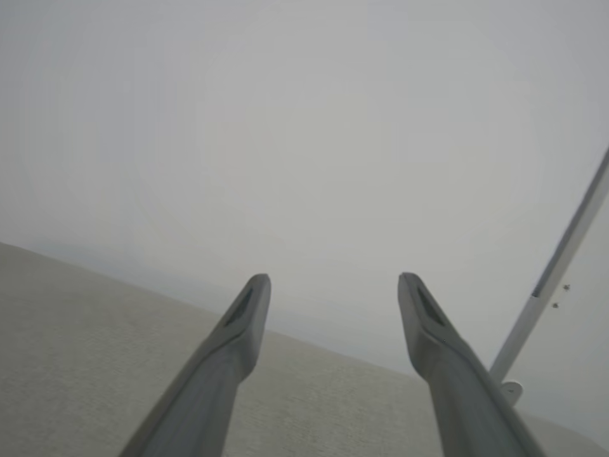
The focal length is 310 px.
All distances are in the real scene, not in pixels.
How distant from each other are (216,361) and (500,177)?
46.7cm

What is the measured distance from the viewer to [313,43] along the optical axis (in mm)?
430

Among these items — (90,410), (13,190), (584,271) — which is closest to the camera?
(90,410)

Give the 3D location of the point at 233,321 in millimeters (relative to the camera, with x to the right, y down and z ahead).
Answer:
(-19, 25, 85)

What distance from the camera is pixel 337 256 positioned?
1.688 feet

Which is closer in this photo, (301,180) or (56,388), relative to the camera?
(56,388)

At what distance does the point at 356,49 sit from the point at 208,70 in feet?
0.734

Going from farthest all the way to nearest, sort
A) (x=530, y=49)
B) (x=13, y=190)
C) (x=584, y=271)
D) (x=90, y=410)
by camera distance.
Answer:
(x=13, y=190), (x=584, y=271), (x=530, y=49), (x=90, y=410)

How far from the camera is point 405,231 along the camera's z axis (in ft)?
1.558

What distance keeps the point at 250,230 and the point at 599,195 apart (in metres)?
0.543

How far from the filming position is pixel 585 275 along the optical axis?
1.538ft

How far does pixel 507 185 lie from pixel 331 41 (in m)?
0.318

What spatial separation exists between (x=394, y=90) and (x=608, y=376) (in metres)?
0.624

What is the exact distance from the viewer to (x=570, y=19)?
1.144 feet

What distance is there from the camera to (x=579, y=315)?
19.26 inches

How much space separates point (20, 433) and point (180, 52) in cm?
48.9

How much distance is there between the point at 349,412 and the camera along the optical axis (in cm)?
32.1

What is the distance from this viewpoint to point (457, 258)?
1.531ft

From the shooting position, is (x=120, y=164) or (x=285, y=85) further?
(x=120, y=164)

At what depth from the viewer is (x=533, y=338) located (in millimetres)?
523

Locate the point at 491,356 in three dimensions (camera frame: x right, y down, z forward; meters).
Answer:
(0.314, 0.215, 0.499)

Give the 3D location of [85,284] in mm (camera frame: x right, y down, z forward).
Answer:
(-311, 79, 457)

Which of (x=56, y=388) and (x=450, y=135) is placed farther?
(x=450, y=135)
